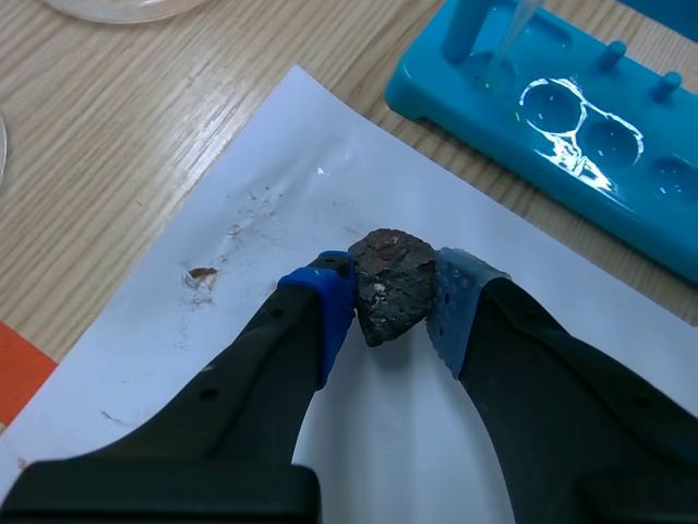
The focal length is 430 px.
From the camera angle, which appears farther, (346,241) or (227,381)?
(346,241)

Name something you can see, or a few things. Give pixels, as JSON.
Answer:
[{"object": "white paper sheet", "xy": [217, 346]}]

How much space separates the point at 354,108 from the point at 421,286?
0.066m

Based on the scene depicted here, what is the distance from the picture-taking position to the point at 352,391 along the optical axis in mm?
121

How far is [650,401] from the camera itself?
72mm

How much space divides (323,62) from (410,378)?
0.365ft

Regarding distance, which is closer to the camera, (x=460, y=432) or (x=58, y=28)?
(x=460, y=432)

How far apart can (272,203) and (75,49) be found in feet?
0.305

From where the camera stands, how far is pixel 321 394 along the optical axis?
120mm

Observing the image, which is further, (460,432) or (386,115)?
(386,115)

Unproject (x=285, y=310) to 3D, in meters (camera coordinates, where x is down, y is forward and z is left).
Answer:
(0.010, 0.102, 0.016)

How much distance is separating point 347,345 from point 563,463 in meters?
0.062

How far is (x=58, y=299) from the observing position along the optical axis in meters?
0.125

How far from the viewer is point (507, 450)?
0.102 m

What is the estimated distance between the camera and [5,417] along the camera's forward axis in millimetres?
115

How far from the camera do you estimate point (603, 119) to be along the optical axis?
0.133 metres

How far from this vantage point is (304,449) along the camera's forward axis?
116mm

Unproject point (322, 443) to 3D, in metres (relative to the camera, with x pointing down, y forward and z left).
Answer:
(0.048, 0.117, 0.008)
